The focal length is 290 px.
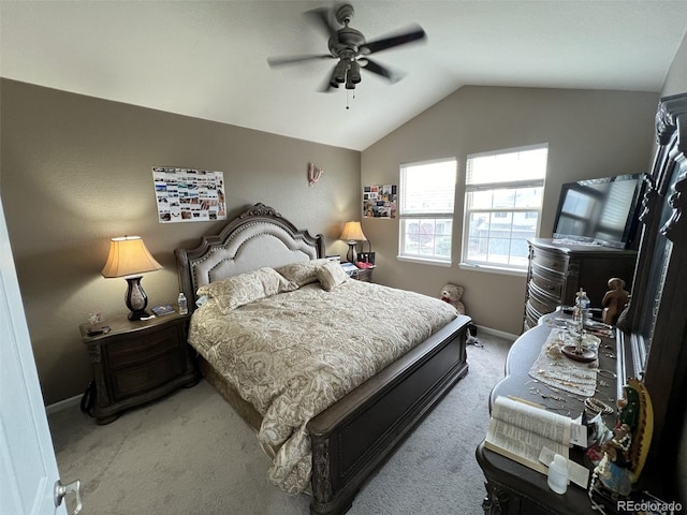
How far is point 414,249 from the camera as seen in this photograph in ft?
14.6

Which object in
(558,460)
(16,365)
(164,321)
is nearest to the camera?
(16,365)

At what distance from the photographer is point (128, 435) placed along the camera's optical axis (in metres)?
2.15

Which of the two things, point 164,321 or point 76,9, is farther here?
point 164,321

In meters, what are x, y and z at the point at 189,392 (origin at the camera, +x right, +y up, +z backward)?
(-1.43, -1.25, -2.65)

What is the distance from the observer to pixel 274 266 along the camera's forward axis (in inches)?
142

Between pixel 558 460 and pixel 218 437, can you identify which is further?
pixel 218 437

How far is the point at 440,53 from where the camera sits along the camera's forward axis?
263cm

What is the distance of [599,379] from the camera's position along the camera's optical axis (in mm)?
1259

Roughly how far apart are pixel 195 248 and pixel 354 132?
2634 mm

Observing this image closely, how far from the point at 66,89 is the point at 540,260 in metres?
4.26

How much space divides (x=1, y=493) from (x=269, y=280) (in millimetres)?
2618

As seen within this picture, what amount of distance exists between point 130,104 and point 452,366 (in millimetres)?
3731

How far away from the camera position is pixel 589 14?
1.63 metres

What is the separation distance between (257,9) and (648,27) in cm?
236

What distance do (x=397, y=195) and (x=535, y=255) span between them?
213 centimetres

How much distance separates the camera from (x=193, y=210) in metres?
3.05

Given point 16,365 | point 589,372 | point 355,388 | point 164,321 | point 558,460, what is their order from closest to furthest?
point 16,365, point 558,460, point 589,372, point 355,388, point 164,321

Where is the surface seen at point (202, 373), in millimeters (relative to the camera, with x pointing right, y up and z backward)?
(-1404, -1158, -2850)

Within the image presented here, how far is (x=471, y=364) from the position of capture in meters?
2.99

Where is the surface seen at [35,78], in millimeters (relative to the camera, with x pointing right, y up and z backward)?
(-2262, 1314, -2107)

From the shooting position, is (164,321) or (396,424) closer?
(396,424)

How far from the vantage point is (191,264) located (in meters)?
2.94
